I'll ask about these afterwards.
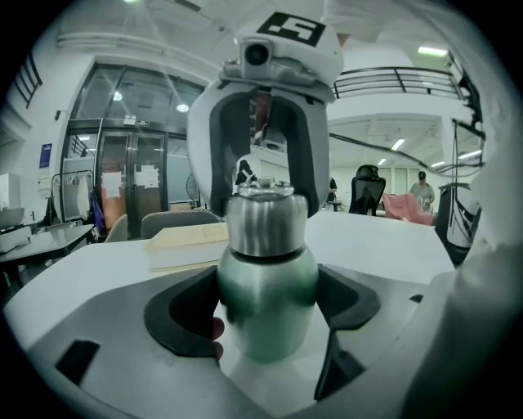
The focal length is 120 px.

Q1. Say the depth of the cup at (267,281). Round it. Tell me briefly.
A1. Somewhere near 5 centimetres.

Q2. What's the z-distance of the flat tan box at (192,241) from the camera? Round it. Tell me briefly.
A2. 21 centimetres from the camera.

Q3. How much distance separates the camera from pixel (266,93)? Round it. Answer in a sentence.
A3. It's roughly 7 centimetres from the lens.

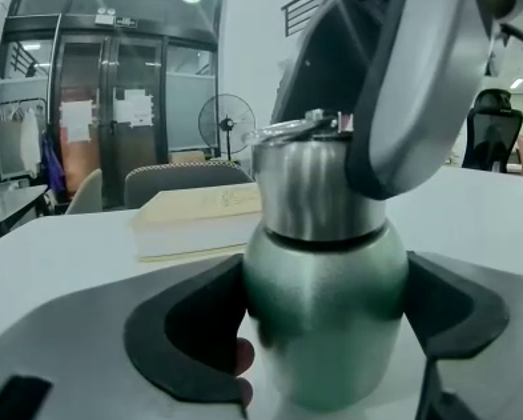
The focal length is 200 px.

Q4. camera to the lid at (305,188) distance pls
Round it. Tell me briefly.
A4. Looks like 5 centimetres.

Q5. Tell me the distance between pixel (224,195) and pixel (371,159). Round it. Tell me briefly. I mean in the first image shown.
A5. approx 503 centimetres

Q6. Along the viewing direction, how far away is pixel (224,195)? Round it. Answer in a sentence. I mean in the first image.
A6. I'd say 7 centimetres.

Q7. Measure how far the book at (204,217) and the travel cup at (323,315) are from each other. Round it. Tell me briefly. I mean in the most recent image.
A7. Straight line: 20 centimetres.

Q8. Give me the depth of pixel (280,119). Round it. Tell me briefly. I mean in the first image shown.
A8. 9 centimetres.

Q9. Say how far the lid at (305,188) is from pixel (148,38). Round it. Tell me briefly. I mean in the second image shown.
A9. Close to 386 centimetres.

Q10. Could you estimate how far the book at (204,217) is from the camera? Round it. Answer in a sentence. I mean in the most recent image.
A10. It's roughly 24 centimetres from the lens.

